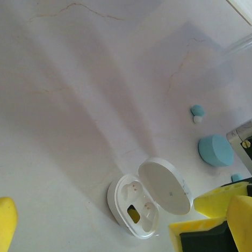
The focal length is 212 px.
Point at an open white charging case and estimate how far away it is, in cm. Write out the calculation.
Location: (132, 210)
Endpoints: (115, 219), (181, 176)
Span in pixels = √((181 − 115)² + (219 − 176)²) = 79 px
Real span ≈ 6.8 cm
Distance from the camera = focal length × real span ÷ span in pixels = 212 × 6.8 ÷ 79 = 18.2 cm
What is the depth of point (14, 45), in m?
0.169
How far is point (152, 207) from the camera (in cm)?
19.4
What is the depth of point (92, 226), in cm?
17.2
